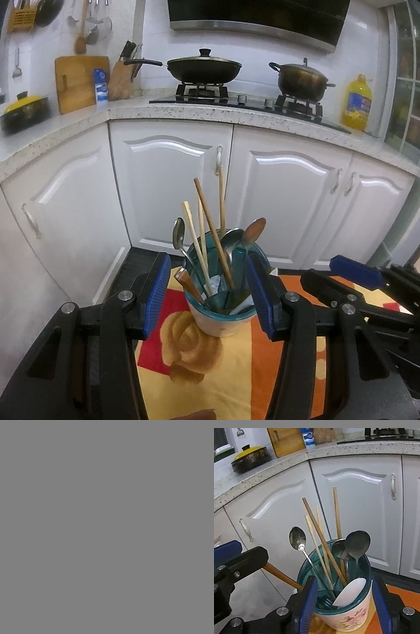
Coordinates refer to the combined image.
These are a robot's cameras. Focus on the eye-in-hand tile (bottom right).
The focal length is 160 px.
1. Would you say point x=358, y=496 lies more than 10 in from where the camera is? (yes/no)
Yes.
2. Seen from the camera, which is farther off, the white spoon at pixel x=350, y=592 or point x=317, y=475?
point x=317, y=475
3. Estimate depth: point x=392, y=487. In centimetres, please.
54.3
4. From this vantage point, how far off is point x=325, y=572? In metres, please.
0.284
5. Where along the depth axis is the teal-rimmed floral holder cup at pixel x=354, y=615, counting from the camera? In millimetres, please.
210
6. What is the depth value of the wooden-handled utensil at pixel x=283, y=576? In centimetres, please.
21.3
